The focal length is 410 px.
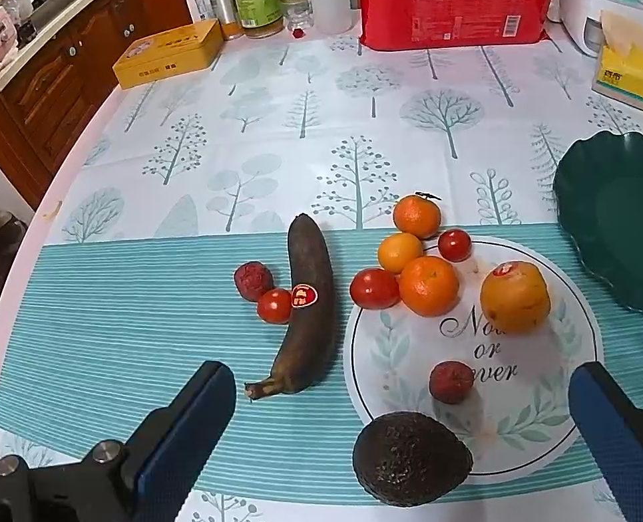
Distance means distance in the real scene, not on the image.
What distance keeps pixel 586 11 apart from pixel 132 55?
715 mm

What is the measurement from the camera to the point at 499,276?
0.262 m

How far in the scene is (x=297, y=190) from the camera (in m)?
0.398

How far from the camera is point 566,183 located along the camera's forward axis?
1.058 ft

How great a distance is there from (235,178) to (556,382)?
0.358m

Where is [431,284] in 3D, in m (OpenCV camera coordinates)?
(0.077, 0.017, 0.281)

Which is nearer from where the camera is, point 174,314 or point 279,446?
point 279,446

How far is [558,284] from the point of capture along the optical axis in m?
0.295

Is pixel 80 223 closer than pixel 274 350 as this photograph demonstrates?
No

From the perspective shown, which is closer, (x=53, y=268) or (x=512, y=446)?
(x=512, y=446)

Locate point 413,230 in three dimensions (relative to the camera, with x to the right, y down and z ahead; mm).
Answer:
(74, -25, 322)

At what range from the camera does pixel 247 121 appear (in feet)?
1.568

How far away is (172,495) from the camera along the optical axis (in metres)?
0.078

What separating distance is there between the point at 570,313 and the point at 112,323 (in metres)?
0.404

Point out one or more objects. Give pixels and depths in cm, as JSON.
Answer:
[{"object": "yellow tissue pack", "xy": [640, 73], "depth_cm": 36.1}, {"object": "dark avocado", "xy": [411, 457], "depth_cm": 20.2}, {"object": "yellow tin", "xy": [167, 53], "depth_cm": 56.3}, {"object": "brown banana", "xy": [306, 305], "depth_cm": 29.0}]

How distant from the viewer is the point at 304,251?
31.2 cm

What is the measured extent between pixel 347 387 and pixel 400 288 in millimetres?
82

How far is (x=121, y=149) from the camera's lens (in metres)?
0.503
